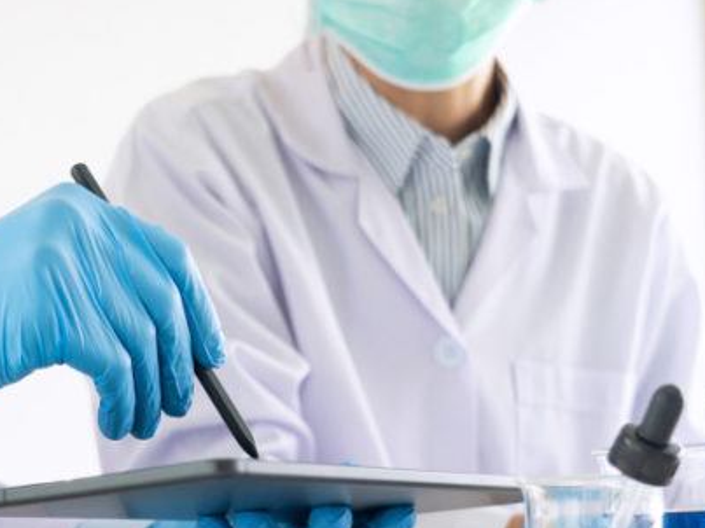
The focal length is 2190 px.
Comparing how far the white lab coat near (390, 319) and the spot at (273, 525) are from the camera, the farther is the white lab coat near (390, 319).
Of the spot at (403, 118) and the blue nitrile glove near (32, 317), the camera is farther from the spot at (403, 118).
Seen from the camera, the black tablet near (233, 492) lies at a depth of 0.89 m.
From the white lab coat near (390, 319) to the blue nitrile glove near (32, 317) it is 0.53 m.
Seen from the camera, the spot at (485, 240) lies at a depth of 1.55 m.
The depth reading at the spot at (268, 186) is 1.49 m.
